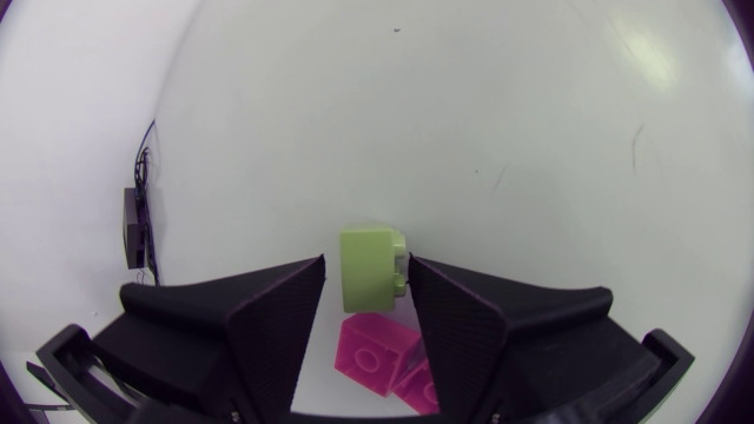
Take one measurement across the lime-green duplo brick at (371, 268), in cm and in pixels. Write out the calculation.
Real size ≈ 1.9 cm
Opposite edges: (342, 268), (397, 268)
Size in pixels = 397 - 342 = 55 px
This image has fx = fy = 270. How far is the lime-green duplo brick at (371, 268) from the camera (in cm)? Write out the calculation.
Distance = focal length * real size / size in pixels = 270 * 1.9 / 55 = 9.3 cm
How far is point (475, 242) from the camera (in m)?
0.10
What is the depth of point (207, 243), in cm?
23.9
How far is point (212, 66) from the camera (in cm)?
24.9
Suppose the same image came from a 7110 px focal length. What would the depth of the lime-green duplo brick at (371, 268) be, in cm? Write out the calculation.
Distance = focal length * real size / size in pixels = 7110 * 1.9 / 55 = 245.6 cm
